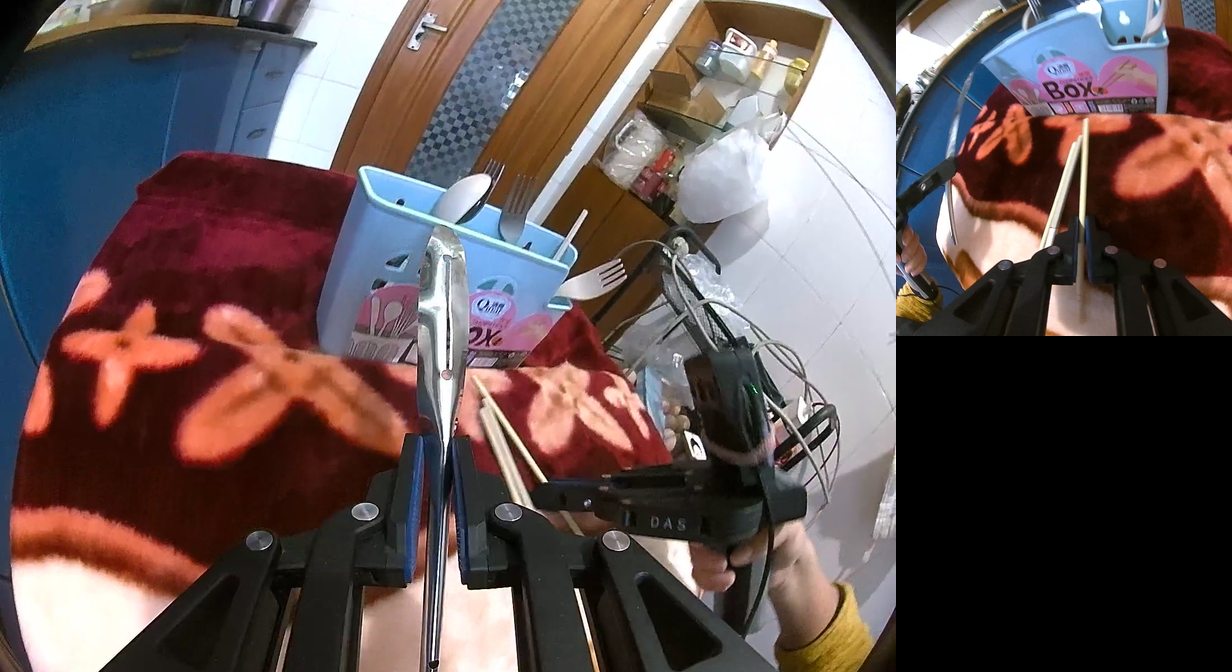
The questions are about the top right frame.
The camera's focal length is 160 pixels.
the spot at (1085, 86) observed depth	134 mm
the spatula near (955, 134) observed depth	120 mm
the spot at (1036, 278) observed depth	56 mm
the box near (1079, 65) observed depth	112 mm
